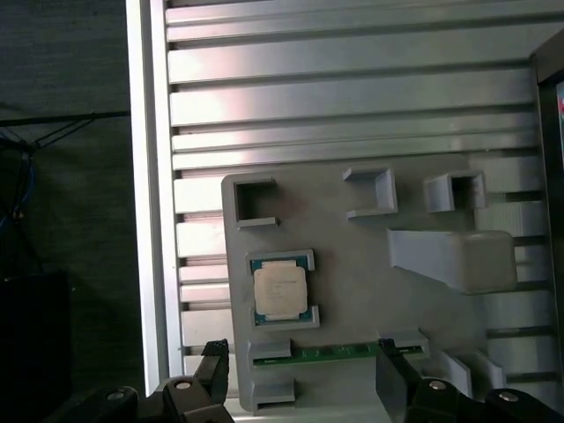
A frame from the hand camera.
distance from camera to the surface at <102, 306>?
Options: 2047 mm | 1158 mm
1158 mm
Would you say the surface at <356, 184> lies more than 200 mm from where the camera is?
Options: No | Yes
Yes
Estimate the distance that separates the surface at <484, 105> and the surface at <319, 380>.
Options: 1148 mm | 283 mm | 451 mm | 719 mm
283 mm
